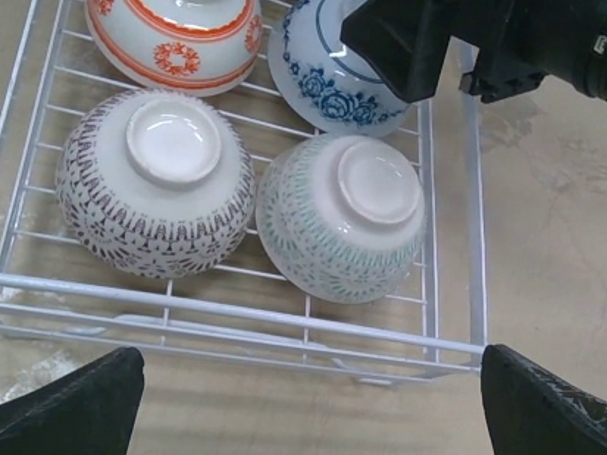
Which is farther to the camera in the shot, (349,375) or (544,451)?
(349,375)

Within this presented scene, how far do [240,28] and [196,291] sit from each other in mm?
169

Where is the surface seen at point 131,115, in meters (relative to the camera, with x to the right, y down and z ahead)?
(-0.088, -0.058, 0.306)

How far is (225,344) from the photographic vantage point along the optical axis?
1.237 ft

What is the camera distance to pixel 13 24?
403 mm

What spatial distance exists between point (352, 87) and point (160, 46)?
0.394 feet

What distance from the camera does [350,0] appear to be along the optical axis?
0.39 m

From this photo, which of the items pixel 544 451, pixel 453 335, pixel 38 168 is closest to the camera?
pixel 544 451

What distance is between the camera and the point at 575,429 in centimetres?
8.7

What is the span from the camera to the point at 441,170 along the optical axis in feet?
1.61

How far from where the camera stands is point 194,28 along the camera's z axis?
1.135 ft

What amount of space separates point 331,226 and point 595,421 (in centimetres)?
24.2

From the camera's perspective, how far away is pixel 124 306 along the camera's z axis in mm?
363

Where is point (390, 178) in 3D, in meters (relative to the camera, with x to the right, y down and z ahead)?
(0.052, -0.029, 0.337)

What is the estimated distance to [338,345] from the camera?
0.40 meters

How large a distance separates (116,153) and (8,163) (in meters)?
0.12

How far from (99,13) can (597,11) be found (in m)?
0.27

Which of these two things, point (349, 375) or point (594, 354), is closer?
point (349, 375)

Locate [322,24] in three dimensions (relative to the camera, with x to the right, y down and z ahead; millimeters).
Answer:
(13, -132, 379)

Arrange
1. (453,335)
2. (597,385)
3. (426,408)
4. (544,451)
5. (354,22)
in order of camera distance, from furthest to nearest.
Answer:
(597,385)
(453,335)
(426,408)
(354,22)
(544,451)

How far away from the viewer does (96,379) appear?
0.12m

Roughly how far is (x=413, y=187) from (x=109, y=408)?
0.811ft

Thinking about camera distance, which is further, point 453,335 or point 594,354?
point 594,354
